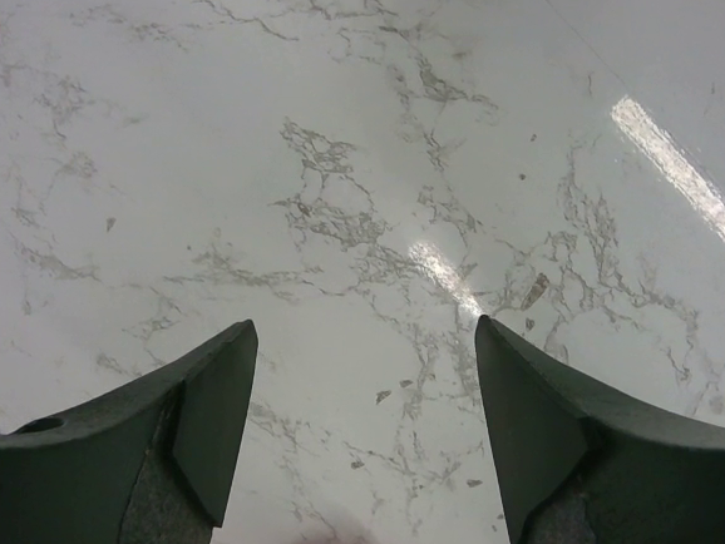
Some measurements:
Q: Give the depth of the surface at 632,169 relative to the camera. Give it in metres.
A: 0.273
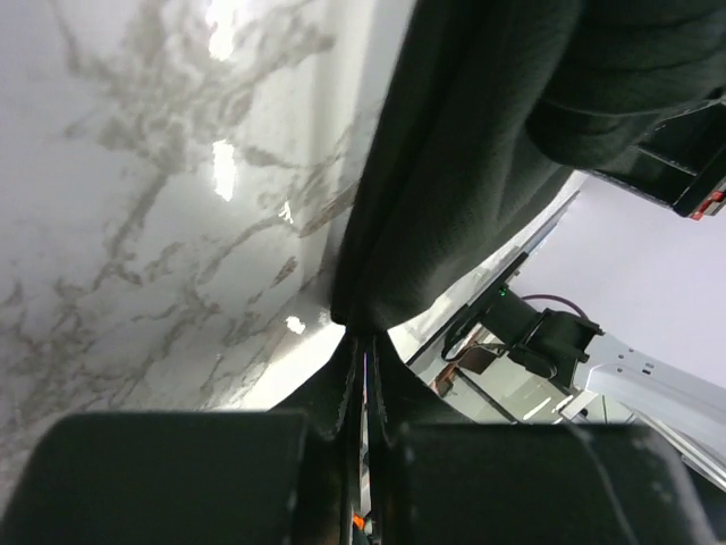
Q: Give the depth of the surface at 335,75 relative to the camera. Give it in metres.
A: 0.069
